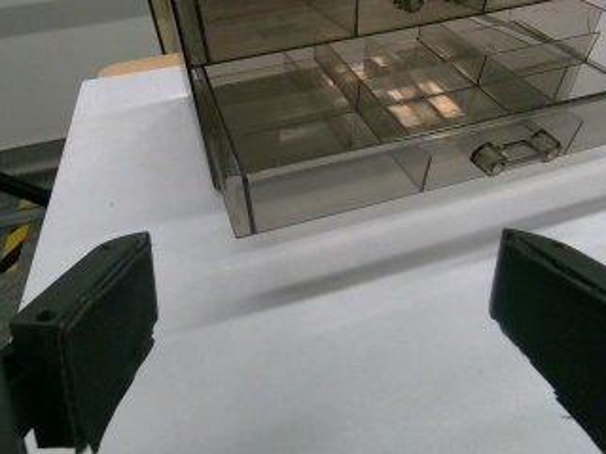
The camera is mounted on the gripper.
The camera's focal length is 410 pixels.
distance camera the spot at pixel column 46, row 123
49.8 inches.

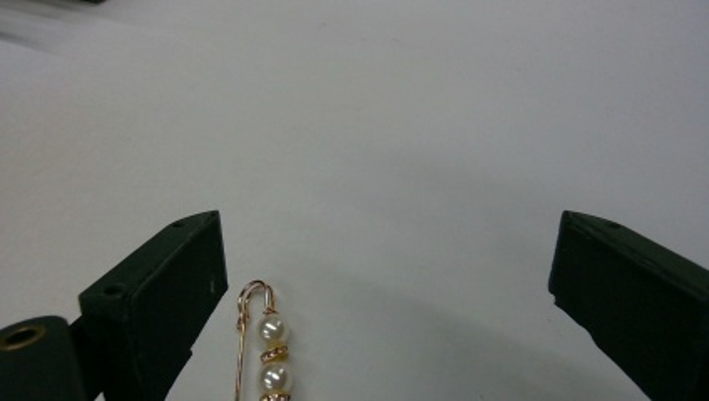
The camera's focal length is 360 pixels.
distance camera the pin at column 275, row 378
4.9 inches.

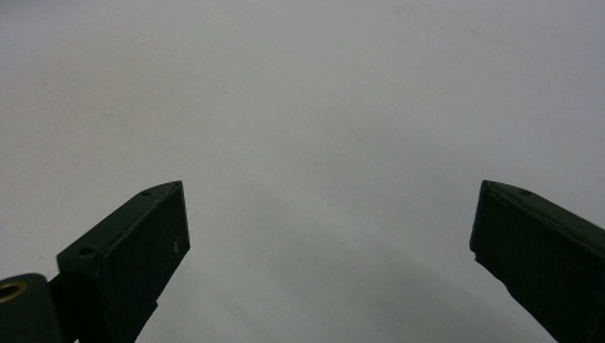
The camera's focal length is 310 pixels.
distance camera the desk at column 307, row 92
7.5 inches.

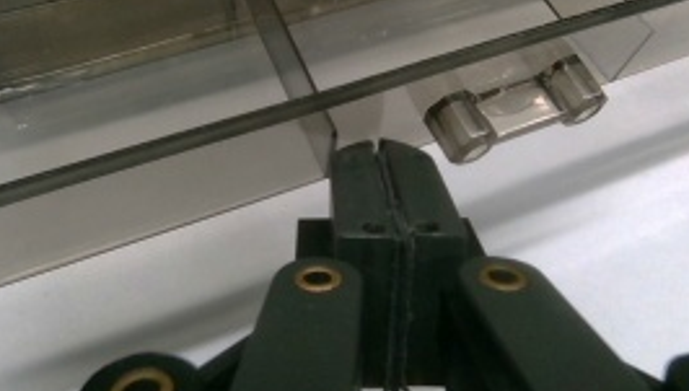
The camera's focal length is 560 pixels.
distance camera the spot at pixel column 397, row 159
3.7 inches.

